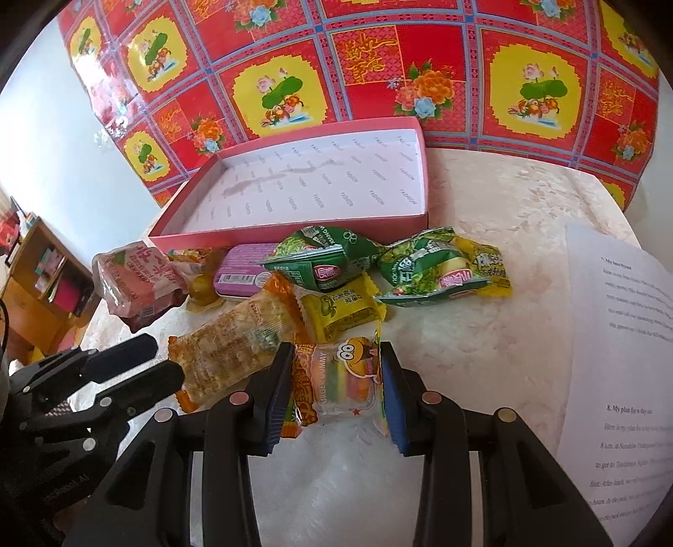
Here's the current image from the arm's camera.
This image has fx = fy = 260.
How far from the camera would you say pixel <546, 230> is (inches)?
6
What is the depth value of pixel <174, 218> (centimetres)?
27
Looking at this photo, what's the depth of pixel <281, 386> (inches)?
3
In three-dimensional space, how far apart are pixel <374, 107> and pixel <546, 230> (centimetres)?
21
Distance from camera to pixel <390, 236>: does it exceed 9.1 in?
No.
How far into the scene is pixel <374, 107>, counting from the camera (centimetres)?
24
